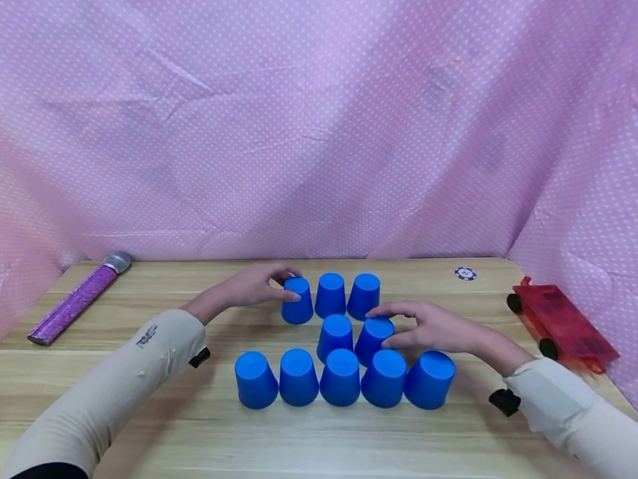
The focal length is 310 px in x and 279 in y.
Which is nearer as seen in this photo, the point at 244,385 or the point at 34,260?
the point at 244,385

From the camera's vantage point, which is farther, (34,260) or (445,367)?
(34,260)

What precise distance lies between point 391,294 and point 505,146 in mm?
351

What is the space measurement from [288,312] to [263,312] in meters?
0.052

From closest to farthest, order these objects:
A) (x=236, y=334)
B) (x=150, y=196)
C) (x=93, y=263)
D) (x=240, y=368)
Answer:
(x=240, y=368) < (x=236, y=334) < (x=150, y=196) < (x=93, y=263)

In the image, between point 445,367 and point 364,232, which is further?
point 364,232

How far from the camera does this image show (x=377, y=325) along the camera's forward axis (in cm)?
46.7

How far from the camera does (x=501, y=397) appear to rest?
1.354ft

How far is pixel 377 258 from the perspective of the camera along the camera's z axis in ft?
2.338

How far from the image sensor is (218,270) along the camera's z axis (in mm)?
695

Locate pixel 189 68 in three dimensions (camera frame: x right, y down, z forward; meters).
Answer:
(-0.205, -0.302, 0.477)

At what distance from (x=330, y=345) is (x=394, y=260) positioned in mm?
320

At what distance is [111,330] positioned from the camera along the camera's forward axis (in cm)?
54.8

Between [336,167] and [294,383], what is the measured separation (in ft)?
1.249

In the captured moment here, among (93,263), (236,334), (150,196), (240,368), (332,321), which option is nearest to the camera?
(240,368)

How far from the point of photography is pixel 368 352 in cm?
46.7

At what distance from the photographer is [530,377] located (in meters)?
0.344

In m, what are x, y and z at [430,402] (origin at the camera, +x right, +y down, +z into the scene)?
(0.153, 0.249, 0.436)

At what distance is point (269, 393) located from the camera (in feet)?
1.426

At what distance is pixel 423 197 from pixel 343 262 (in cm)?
23.1

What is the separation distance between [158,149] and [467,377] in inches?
26.31

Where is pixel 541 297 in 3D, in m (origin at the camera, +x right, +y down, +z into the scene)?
(0.387, 0.113, 0.567)

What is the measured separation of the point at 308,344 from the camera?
526 mm
